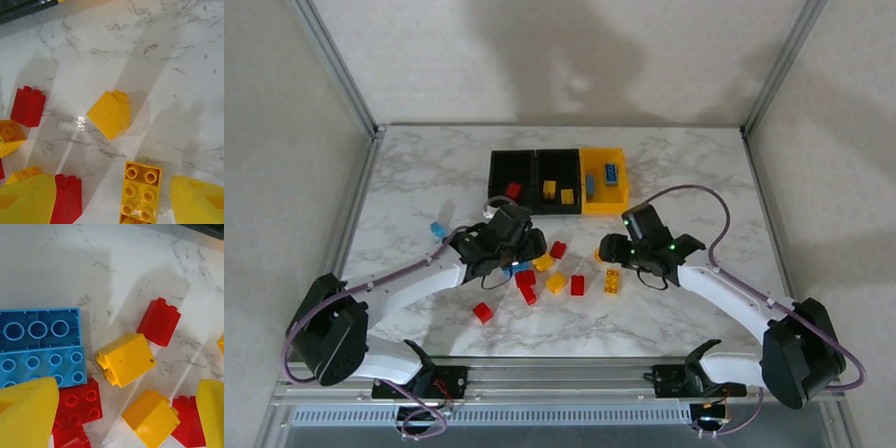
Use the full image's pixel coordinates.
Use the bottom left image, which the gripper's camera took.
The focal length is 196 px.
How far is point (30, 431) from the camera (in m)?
0.07
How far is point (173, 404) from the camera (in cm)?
21.5
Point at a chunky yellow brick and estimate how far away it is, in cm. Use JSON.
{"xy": [125, 360], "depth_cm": 16.2}
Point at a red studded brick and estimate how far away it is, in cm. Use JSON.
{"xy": [79, 401], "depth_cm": 15.8}
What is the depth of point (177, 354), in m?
0.22
